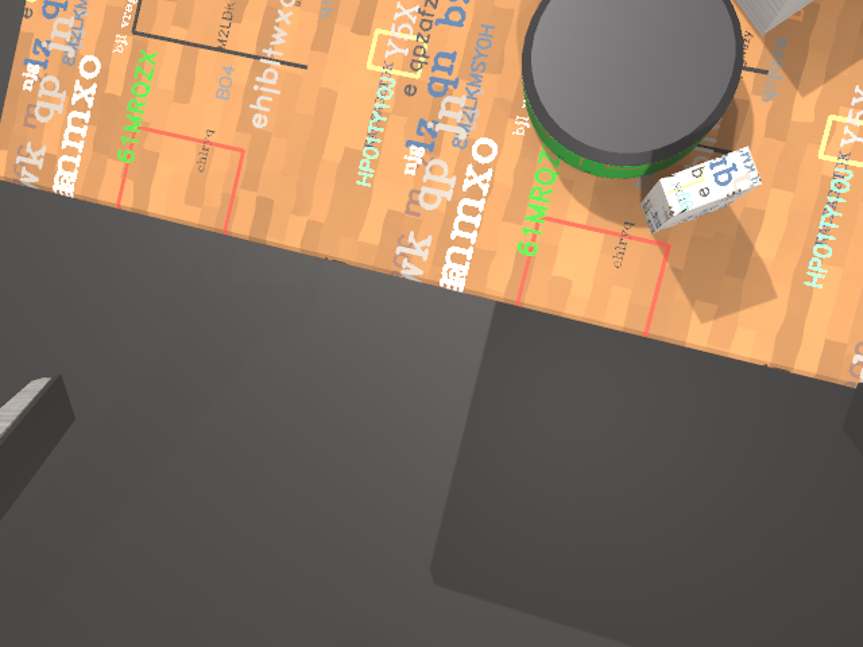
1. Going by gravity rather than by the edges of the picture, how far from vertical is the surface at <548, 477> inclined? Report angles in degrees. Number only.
90
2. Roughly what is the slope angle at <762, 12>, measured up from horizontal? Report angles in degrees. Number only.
90
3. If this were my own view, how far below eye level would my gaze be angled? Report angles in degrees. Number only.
81
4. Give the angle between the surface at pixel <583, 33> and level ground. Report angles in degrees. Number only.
0
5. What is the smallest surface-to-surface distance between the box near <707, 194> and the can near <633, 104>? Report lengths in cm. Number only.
1.0
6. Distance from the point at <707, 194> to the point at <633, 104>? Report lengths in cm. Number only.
5.0
